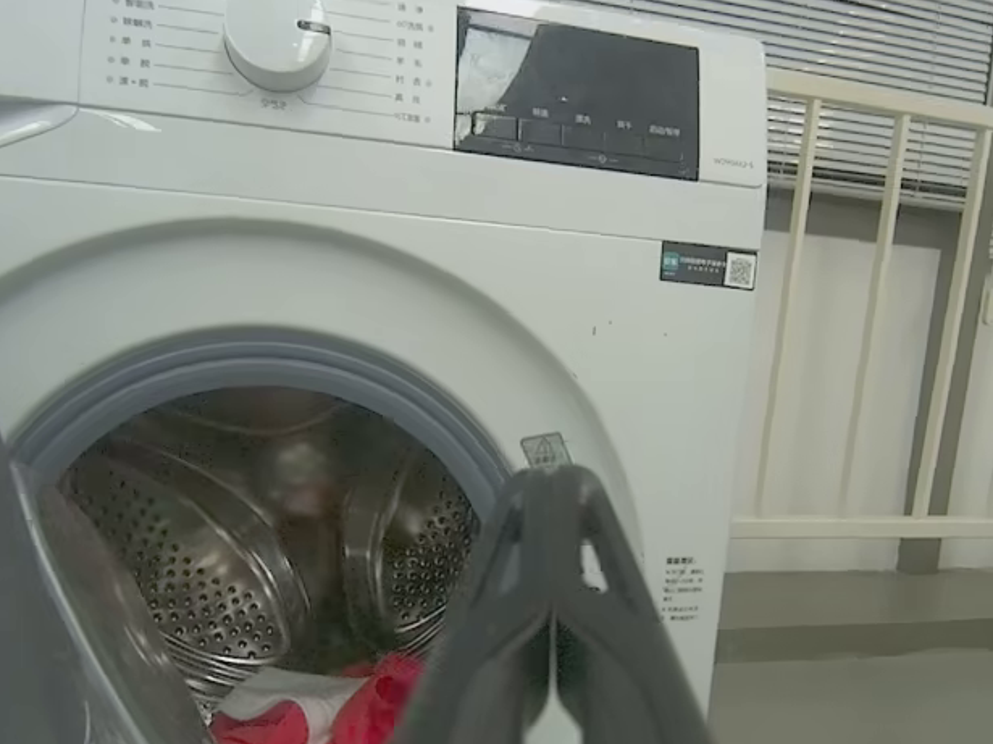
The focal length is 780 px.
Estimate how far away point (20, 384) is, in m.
0.424
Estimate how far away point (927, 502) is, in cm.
167.4
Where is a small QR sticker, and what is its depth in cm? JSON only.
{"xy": [706, 263], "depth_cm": 49.1}
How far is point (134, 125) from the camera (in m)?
0.399
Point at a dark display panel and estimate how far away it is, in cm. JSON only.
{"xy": [575, 94], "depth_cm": 45.2}
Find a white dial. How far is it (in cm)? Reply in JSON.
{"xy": [275, 37], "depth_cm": 39.6}
